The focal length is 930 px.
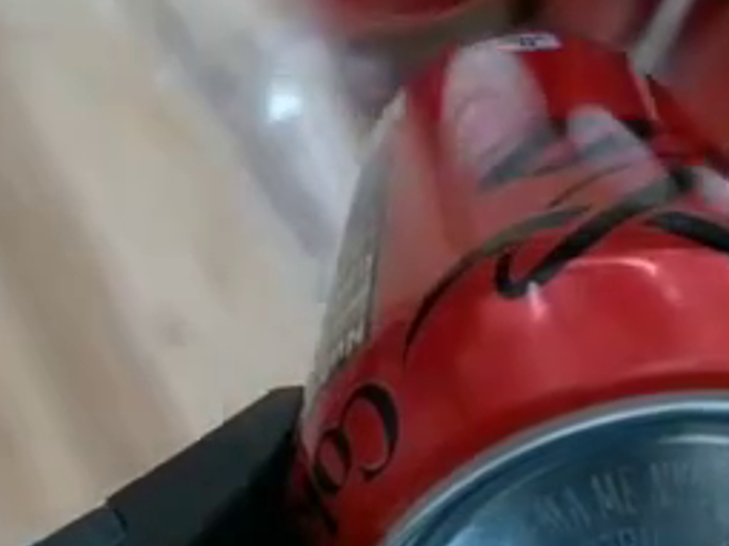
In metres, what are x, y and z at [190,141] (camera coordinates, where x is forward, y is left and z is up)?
(0.347, 0.061, 0.048)

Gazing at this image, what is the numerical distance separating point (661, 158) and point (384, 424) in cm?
3.7

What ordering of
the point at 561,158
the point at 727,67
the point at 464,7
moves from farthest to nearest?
1. the point at 727,67
2. the point at 464,7
3. the point at 561,158

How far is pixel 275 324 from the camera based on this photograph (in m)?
0.333

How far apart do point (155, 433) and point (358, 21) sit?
16.9 centimetres

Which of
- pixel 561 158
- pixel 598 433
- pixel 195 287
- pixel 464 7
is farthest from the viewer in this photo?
pixel 195 287

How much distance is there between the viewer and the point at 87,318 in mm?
341

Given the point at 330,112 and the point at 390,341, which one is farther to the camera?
the point at 330,112

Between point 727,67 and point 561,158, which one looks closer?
point 561,158

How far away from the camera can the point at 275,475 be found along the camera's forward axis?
0.088 metres

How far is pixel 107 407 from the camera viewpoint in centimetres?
33.5

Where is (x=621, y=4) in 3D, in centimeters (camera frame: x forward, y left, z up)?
(26.0, -7.5, 7.8)

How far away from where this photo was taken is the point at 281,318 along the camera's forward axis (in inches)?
13.12

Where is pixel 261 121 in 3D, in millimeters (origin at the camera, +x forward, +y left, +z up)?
(345, 36, 55)

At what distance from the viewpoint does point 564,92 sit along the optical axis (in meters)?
0.104

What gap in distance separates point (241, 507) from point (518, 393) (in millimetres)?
29

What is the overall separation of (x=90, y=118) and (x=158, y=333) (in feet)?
0.272

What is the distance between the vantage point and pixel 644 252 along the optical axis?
6.7 centimetres

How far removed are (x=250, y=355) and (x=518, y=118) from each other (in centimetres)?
24.4

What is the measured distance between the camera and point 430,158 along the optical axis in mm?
101

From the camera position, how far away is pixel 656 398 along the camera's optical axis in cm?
6.1

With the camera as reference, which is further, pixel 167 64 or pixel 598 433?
pixel 167 64
